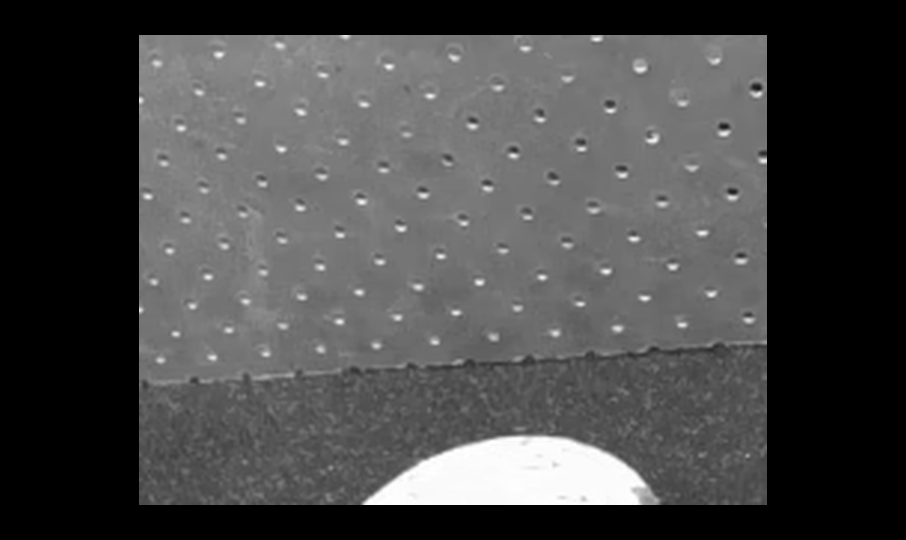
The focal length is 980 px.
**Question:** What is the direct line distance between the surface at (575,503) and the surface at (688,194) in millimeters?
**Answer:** 124

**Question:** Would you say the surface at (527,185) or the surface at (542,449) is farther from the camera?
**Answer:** surface at (527,185)

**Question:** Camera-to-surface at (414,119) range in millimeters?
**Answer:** 363

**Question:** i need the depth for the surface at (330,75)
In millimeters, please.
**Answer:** 365

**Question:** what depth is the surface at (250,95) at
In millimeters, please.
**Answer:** 379

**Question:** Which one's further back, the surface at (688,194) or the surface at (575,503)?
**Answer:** surface at (688,194)

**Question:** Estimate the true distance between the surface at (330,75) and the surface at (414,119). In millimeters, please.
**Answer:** 34

